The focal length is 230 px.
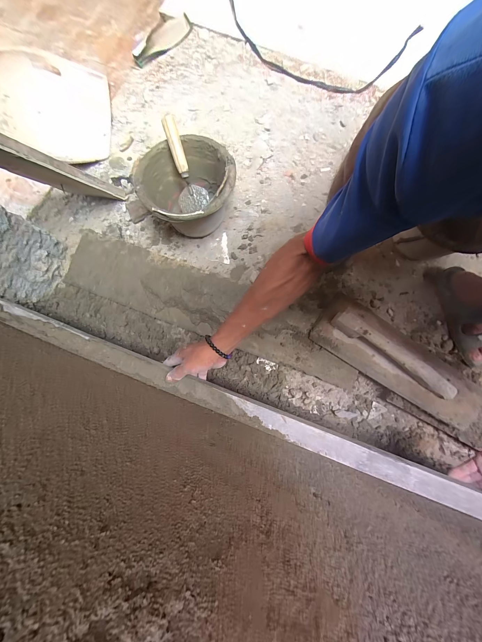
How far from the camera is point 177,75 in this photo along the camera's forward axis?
2.717ft

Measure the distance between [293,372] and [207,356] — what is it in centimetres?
30.7

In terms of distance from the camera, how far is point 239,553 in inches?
5.63

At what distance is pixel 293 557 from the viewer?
157 millimetres

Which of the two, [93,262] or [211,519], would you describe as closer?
[211,519]

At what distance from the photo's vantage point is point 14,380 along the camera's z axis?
10.12 inches

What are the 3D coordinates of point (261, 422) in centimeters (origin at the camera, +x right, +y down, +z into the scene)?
(3.7, 18.3, 41.7)

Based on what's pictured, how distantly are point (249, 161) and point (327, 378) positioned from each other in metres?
0.707

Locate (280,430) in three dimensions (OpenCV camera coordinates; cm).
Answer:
(7.0, 19.6, 41.1)

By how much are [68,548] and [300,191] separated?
848 mm

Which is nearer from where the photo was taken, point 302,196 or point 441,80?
point 441,80

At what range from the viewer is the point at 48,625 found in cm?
8.3

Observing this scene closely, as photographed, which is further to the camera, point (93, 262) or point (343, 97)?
point (343, 97)

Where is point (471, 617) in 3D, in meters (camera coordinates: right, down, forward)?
(0.161, 0.208, 0.162)

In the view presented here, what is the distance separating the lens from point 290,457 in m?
0.339

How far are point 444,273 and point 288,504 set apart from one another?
705 mm

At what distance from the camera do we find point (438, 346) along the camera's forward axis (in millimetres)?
612

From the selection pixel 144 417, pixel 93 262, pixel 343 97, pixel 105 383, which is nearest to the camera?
pixel 144 417

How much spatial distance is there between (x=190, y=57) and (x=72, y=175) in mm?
684

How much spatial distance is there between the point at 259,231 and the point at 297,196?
178 mm

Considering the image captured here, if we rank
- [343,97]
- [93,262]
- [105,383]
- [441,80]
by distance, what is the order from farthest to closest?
[343,97] > [93,262] > [105,383] > [441,80]

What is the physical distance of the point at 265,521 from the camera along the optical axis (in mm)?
183

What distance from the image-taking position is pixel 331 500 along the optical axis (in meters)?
0.255
